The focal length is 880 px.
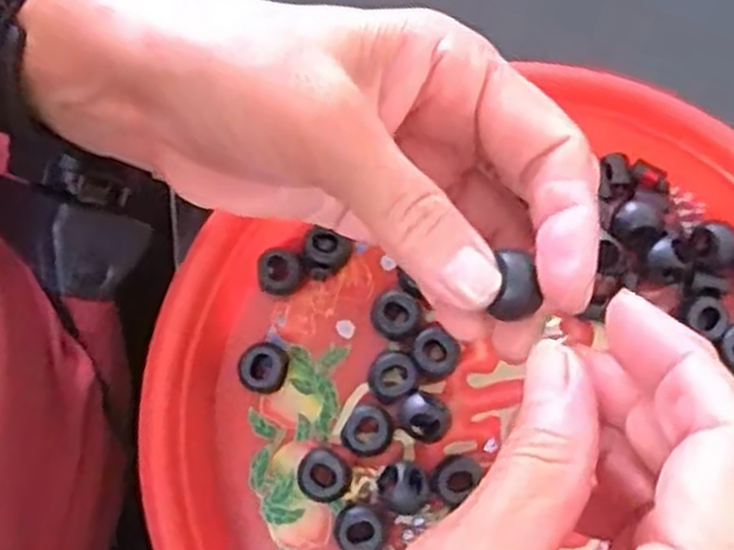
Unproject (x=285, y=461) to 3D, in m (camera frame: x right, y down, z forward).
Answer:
(-0.028, 0.064, 0.302)

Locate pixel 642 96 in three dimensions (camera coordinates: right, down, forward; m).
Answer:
(0.096, -0.062, 0.305)

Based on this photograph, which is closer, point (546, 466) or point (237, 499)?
point (546, 466)

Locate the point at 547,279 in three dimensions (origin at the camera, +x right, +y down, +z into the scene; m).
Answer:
(0.043, 0.001, 0.209)

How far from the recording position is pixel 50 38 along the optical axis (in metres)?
0.252

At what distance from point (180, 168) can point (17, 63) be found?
0.215 ft

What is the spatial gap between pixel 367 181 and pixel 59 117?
4.35 inches

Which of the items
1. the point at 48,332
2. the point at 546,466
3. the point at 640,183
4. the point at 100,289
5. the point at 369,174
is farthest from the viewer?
the point at 48,332

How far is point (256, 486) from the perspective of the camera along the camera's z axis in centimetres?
30.2

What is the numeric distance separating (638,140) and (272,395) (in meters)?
0.159

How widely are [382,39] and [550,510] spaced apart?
0.120 m

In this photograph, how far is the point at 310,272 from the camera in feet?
1.007

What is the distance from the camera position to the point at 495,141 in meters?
0.223

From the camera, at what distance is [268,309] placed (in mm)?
311

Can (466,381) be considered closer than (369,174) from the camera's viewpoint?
No

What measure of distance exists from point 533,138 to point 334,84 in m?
0.051

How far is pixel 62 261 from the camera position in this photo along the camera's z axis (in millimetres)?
278

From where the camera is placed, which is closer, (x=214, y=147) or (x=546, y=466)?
(x=546, y=466)

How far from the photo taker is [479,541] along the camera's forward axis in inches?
6.47

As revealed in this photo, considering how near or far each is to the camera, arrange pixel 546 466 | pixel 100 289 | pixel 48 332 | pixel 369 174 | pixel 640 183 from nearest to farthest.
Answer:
pixel 546 466
pixel 369 174
pixel 100 289
pixel 640 183
pixel 48 332

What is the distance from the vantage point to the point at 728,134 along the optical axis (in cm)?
30.0

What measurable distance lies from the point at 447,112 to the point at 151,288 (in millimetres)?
255

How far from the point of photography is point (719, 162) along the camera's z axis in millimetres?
303
